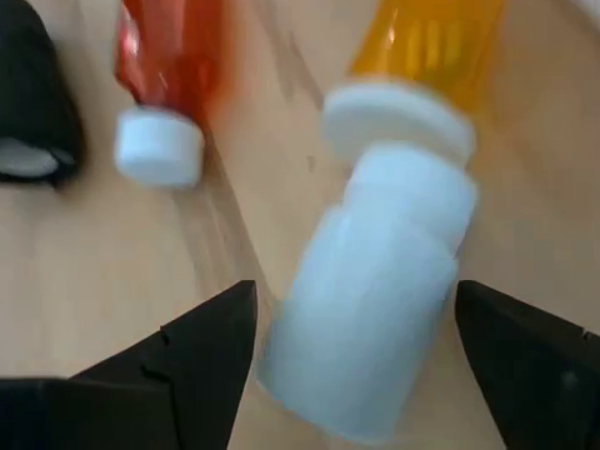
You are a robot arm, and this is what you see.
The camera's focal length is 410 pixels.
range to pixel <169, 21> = 0.15 meters
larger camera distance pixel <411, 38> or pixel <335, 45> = Pixel <335, 45>
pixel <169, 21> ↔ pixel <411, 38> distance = 0.09 meters
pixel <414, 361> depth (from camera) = 0.10 meters
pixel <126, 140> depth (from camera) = 0.14 meters
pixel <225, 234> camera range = 0.16 meters
